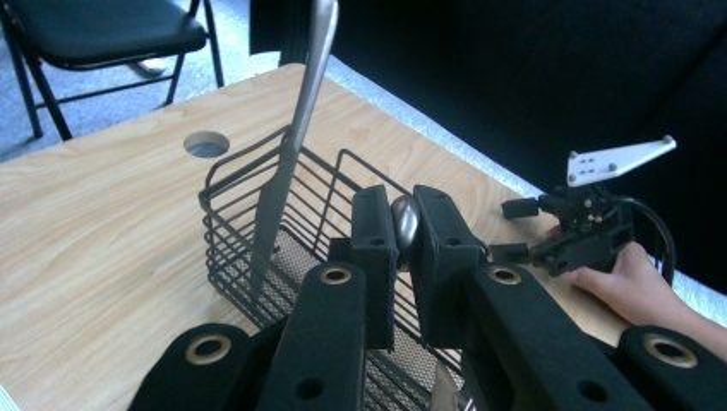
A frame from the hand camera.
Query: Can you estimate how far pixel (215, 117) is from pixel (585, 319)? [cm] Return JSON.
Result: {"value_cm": 48.0}
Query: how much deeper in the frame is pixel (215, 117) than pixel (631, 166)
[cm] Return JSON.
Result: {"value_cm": 13.9}
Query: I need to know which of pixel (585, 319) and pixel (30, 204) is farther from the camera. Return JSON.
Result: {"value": "pixel (585, 319)"}
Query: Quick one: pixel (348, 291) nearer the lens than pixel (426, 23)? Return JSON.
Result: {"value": true}
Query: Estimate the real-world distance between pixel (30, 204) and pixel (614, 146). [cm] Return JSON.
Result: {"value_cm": 128.6}
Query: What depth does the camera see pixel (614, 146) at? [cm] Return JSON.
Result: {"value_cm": 108.0}
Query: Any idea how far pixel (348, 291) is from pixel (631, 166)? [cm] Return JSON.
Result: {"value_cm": 35.5}
